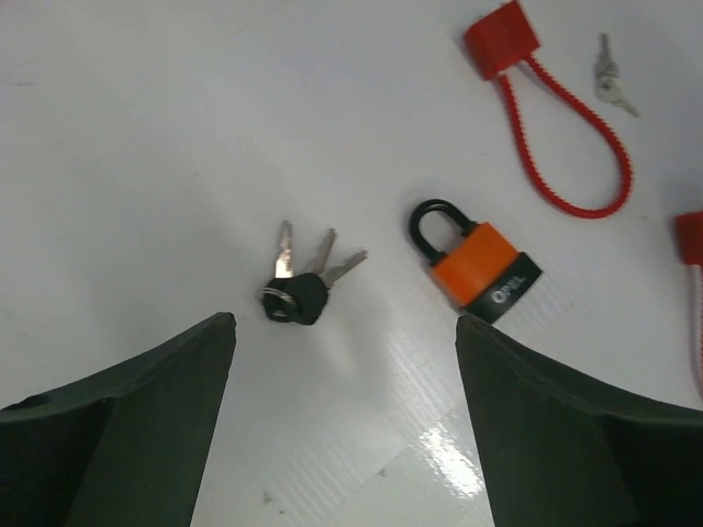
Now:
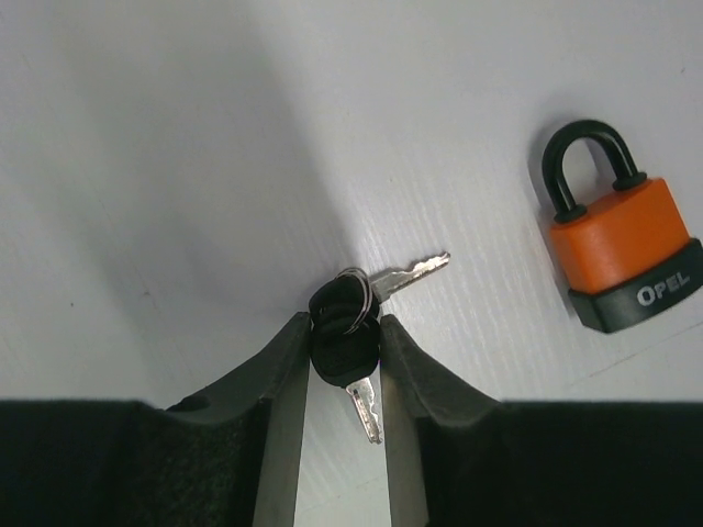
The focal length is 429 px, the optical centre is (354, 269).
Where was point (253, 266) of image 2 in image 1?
[243, 347]
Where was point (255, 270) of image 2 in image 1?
[245, 349]
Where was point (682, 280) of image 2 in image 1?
[520, 280]
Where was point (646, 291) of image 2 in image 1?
[497, 293]
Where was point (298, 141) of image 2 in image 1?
[253, 262]
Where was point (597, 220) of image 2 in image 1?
[451, 257]
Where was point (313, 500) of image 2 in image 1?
[325, 511]
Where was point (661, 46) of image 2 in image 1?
[464, 145]
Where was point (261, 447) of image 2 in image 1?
on the gripper
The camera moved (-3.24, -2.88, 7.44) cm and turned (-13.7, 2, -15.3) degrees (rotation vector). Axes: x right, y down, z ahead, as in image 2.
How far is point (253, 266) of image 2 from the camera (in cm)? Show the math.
In image 1: (243, 347)
Lens distortion: small
With the camera's turn undone = (243, 347) rotated by (13.7, -2, 15.3) degrees = (225, 211)
Shift in y = 211 - 266 = -55 px
Pixels from centre = 211 - 269 = -58 px
Depth = (focal length * move down - pixels from centre * move ahead) / shift = (429 * (-2.88) - (-58) * 7.44) / (-55) = (-1235.52 - (-431.52)) / (-55) = -804 / (-55) = 14.6 cm
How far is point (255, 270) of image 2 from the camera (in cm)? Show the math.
In image 1: (245, 349)
Lens distortion: small
With the camera's turn undone = (245, 349) rotated by (13.7, -2, 15.3) degrees = (226, 213)
Shift in y = 213 - 270 = -57 px
Pixels from centre = 213 - 269 = -56 px
Depth = (focal length * move down - pixels from centre * move ahead) / shift = (429 * (-2.88) - (-56) * 7.44) / (-57) = (-1235.52 - (-416.64)) / (-57) = -818.88 / (-57) = 14.4 cm
